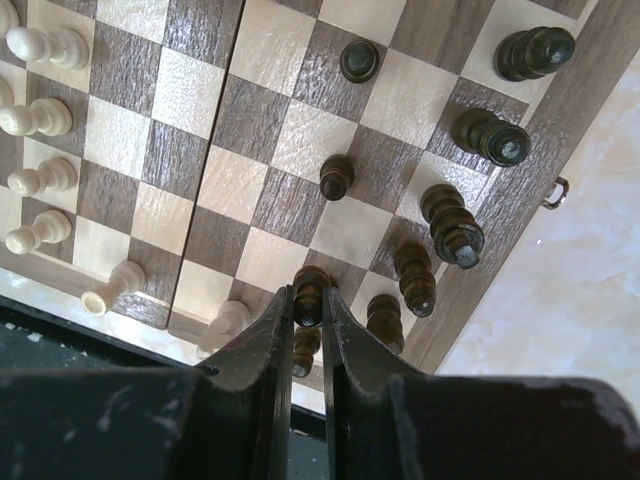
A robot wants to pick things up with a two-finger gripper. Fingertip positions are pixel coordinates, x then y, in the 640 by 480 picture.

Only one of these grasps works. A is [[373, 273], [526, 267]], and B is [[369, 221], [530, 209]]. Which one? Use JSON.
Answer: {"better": "B", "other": "slips"}

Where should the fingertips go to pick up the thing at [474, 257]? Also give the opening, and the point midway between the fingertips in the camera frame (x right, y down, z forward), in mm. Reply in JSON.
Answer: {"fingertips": [[402, 246], [494, 187]], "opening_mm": 40, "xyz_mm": [48, -10, 150]}

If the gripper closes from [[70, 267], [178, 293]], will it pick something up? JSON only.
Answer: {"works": true}

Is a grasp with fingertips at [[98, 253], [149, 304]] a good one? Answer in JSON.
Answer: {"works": true}

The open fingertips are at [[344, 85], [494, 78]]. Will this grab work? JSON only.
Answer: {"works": false, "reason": "slips"}

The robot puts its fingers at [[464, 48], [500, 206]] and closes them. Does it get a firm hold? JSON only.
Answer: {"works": false, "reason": "blocked"}

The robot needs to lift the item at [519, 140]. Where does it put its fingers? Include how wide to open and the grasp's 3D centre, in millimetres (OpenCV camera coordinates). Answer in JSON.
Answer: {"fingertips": [[455, 176], [511, 86]], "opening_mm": 36, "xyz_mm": [59, -40, 142]}

